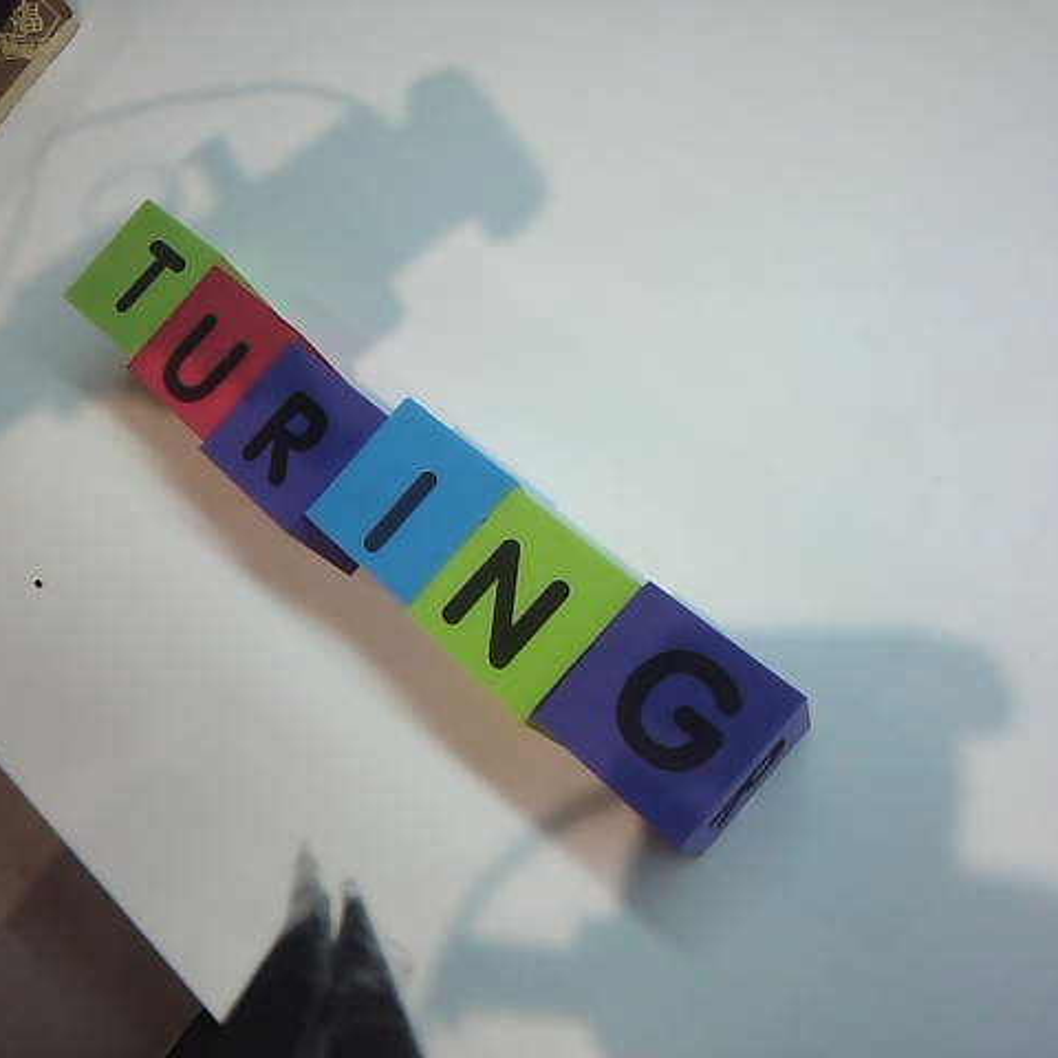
1. If this image were rotated 180 degrees, on which side of the purple block at 668,710 would the blue block at 415,494 be, right or left?
Right.
2. A graduated filter darkens the photo progressively toward its bottom edge. Which of the blue block at 415,494 or the purple block at 668,710 gets darkened more?
The purple block.
